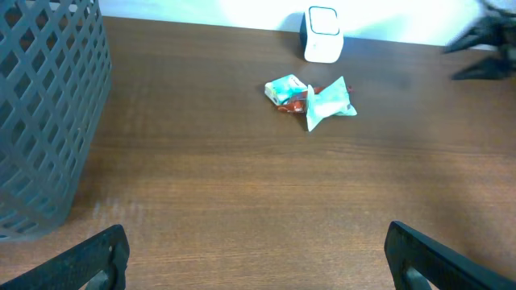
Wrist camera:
How should I move — left/right, up/down — so the gripper aims at the basket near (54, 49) (centimeters)? Round it. Number only. Count right and up as positive.
(-22, 4)
Tell me whether the jaws would still fall short of the basket once pushed 10 centimetres along their axis.
Yes
